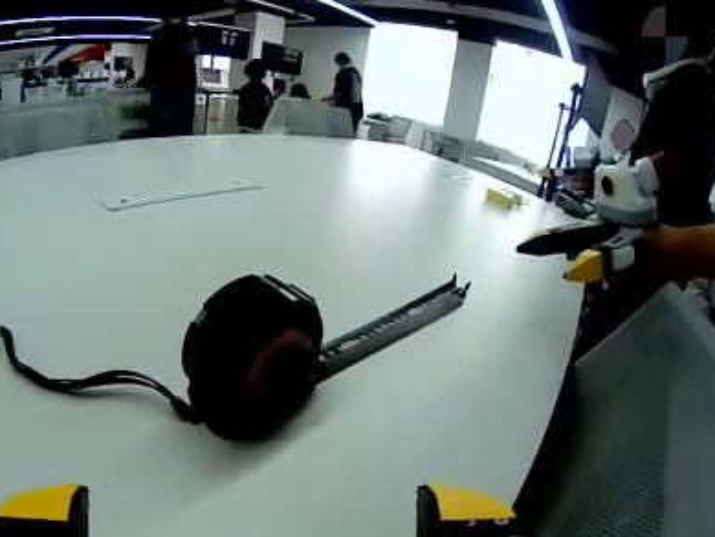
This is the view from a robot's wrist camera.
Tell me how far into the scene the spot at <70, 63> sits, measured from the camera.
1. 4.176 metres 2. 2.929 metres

1

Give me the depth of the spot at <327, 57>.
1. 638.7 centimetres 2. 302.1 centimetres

1

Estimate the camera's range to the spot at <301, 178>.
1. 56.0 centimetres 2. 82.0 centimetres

2

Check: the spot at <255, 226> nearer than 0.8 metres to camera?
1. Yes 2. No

1

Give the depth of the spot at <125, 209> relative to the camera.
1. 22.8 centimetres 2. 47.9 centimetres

2

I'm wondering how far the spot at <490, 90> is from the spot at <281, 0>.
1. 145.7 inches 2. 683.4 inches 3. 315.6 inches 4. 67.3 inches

1

